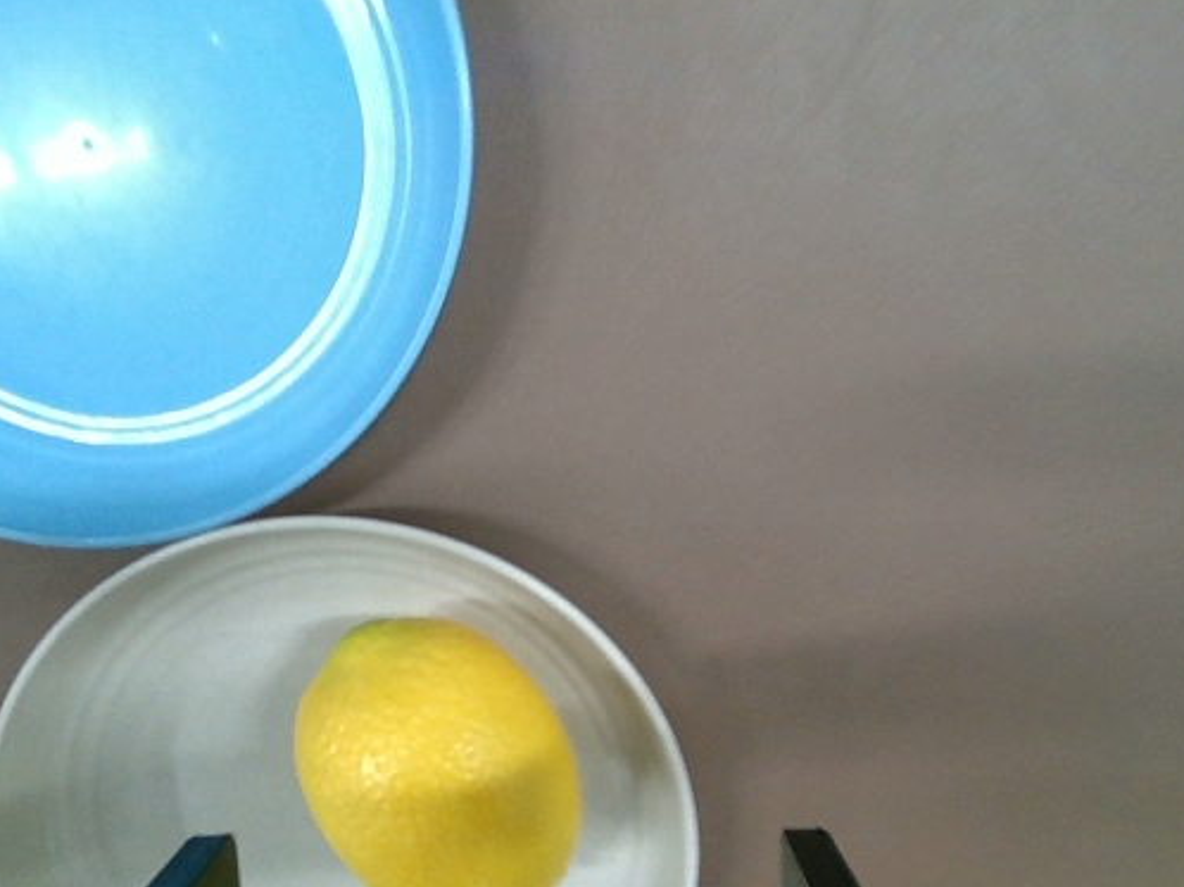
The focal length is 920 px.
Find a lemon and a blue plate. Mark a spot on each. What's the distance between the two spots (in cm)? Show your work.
Lemon: at (433, 750), depth ≈ 21.5 cm
Blue plate: at (136, 196), depth ≈ 22.8 cm
Gap across the image ≈ 15.5 cm
Depth gap = 22.8 − 21.5 = 1.3 cm
Straight-line distance = √(gap across the image² + depth gap²) = √(15.5² + 1.3²) = 15.6 cm
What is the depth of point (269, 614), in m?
0.25
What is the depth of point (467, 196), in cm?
21.3
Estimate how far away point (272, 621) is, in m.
0.25
